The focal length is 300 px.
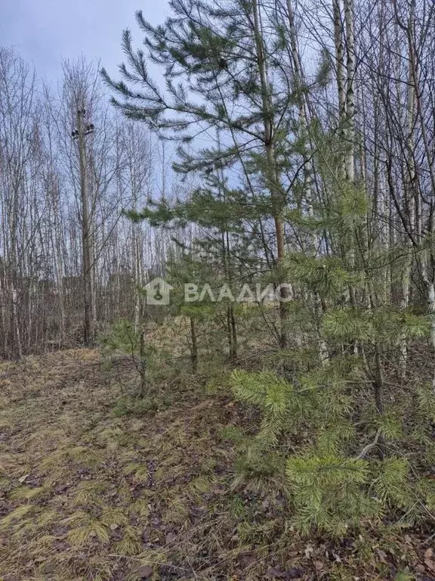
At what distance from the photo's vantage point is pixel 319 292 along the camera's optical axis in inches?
72.7

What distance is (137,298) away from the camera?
27.7ft

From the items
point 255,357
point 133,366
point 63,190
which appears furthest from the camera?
point 63,190

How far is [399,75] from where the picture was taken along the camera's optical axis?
134 inches

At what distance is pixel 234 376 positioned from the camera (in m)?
1.44

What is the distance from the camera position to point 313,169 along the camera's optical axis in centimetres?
335

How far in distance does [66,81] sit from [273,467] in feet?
37.4

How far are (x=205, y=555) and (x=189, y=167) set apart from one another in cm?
389

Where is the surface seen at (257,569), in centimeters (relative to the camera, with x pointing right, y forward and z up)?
(25, 187, -173)

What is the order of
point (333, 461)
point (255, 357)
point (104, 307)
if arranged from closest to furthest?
point (333, 461)
point (255, 357)
point (104, 307)

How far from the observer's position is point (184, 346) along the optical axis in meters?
5.87

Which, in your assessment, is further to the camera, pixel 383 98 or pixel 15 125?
pixel 15 125

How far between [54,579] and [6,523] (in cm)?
80

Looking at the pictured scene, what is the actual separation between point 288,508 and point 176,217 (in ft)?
9.93

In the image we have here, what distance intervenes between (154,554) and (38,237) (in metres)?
10.2

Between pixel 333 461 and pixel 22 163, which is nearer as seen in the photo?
pixel 333 461

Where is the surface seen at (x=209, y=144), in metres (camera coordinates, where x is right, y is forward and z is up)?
(-0.11, 4.18, 2.01)

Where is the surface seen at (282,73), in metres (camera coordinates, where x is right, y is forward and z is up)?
(0.86, 3.98, 2.85)

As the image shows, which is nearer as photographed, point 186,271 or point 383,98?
point 383,98

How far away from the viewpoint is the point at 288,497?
227cm

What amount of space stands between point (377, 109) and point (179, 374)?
4.29 meters

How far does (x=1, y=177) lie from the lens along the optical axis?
330 inches

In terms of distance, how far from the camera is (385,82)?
9.84 feet
